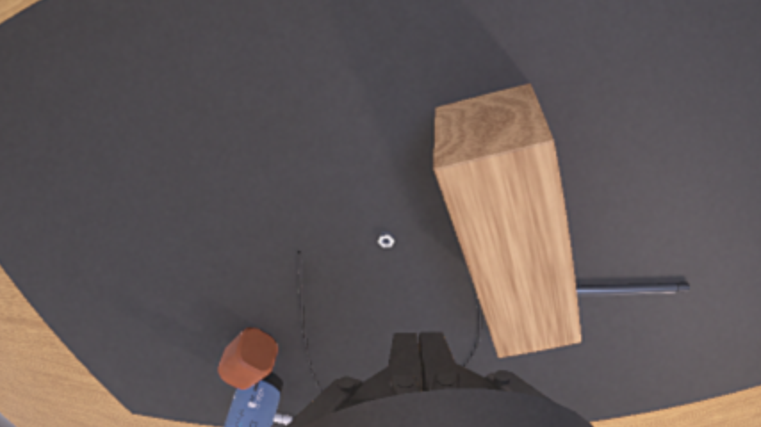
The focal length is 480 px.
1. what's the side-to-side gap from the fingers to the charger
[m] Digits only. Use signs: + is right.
-0.125
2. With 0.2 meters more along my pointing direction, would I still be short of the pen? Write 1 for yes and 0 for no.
0
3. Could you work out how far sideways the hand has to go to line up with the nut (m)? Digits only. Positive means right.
-0.008
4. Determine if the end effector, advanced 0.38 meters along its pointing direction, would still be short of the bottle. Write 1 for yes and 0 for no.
0
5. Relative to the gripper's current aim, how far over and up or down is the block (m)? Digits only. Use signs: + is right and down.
[0.052, -0.011]
